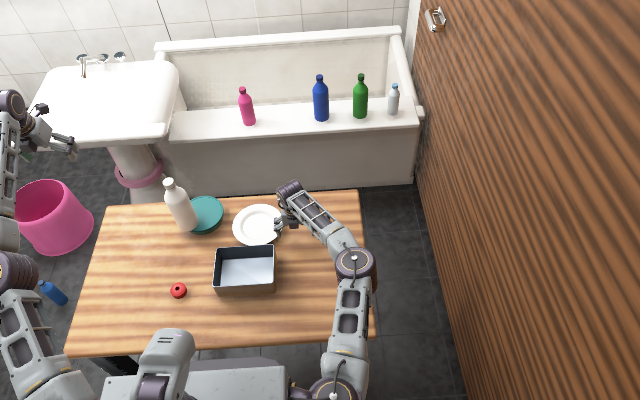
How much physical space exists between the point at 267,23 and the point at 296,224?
196.4 centimetres

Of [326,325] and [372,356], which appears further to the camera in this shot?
[372,356]

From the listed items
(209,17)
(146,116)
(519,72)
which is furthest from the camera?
(209,17)

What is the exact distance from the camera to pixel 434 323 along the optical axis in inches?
88.04

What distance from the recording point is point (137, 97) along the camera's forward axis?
6.607ft

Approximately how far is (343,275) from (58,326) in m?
1.945

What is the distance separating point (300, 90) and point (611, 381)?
2.595 metres

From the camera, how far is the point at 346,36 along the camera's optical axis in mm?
2818

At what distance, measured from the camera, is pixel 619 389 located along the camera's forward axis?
3.029 feet

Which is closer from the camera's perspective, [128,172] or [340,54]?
[128,172]

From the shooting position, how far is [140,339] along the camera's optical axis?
4.683ft

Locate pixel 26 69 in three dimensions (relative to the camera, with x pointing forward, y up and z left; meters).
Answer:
(3.159, 0.922, 2.074)

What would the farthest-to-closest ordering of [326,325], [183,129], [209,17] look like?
1. [209,17]
2. [183,129]
3. [326,325]

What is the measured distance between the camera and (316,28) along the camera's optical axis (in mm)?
3014

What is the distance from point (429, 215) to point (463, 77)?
930 mm

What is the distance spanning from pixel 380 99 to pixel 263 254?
1229mm

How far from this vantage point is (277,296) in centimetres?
149.6

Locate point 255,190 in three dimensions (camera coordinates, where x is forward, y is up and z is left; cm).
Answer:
(276.9, 5.9, 40.0)

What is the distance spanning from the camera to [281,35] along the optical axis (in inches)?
112.04

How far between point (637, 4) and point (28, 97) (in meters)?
3.776

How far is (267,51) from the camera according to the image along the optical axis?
2.886 m

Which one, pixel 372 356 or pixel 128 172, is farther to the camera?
pixel 128 172

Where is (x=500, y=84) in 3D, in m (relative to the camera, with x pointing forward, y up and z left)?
(1.418, 0.366, -0.573)
